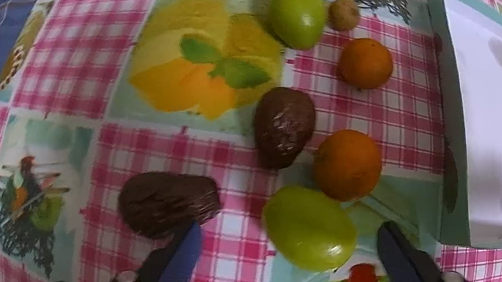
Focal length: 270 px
Input: The orange @ (347, 165) doesn't move. Which way, right or left, does the dark avocado need to travel in the image to reach it?
Output: right
Input: Would the orange @ (347, 165) be narrow enough to fit between fingers spread 5 centimetres apart?
Output: yes
Input: To place the orange @ (347, 165) at the dark avocado, would a person move it down or up in the picture?
Output: down
